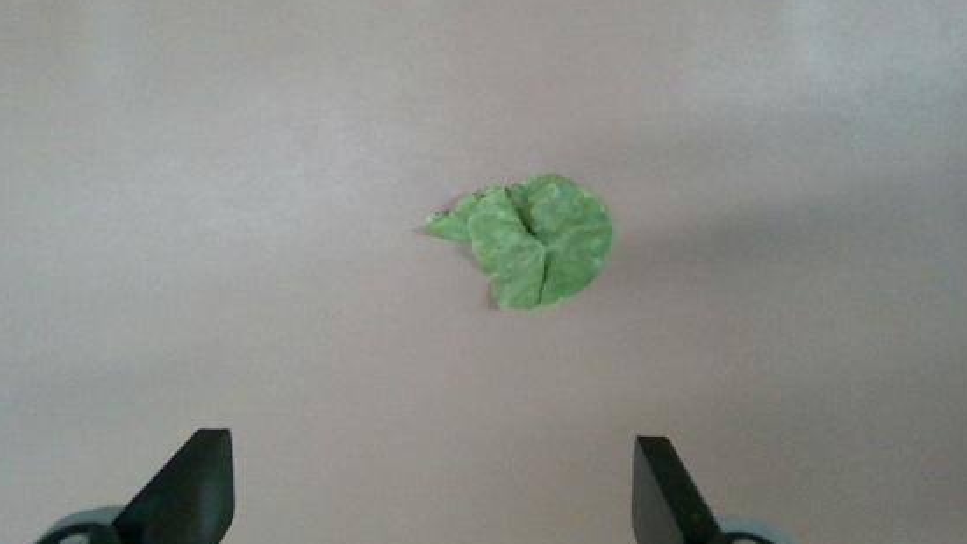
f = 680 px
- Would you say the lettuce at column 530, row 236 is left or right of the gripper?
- The lettuce at column 530, row 236? right.
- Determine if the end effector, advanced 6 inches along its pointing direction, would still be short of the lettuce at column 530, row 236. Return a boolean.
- True
